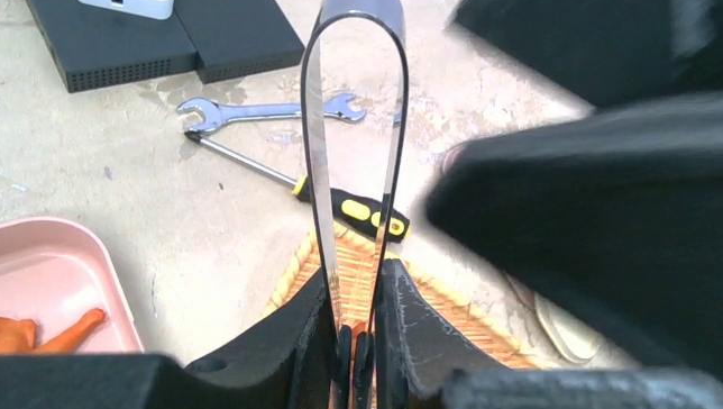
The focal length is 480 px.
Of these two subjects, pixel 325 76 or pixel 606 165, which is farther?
pixel 325 76

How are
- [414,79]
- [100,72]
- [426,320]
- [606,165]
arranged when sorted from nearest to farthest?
[606,165] < [426,320] < [100,72] < [414,79]

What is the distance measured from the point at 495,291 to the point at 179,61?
34.5 centimetres

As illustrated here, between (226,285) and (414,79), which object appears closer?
(226,285)

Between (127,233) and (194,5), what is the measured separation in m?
0.22

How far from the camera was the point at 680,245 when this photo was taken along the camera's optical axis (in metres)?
0.04

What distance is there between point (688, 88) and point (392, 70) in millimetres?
441

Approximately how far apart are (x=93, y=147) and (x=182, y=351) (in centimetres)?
16.6

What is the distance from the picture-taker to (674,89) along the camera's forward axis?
10.6cm

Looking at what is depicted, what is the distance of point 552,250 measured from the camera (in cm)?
5.0

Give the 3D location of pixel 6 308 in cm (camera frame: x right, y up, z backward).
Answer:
(-21.2, -6.2, -30.1)

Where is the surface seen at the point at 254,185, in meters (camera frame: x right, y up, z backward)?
(-0.088, 0.016, -0.403)

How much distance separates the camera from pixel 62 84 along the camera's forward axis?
1.250ft

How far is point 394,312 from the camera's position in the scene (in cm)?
10.2

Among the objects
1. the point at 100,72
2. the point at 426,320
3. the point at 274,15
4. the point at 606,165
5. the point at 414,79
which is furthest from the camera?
the point at 414,79

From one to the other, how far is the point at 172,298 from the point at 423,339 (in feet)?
0.96

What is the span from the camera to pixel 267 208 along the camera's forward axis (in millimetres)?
398

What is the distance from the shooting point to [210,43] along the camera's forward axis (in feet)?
1.38

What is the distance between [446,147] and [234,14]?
245mm

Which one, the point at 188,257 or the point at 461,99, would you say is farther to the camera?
the point at 461,99

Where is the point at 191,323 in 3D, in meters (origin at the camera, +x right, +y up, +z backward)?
(-0.116, -0.081, -0.339)

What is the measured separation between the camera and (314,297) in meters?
0.11

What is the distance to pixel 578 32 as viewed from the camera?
0.336ft
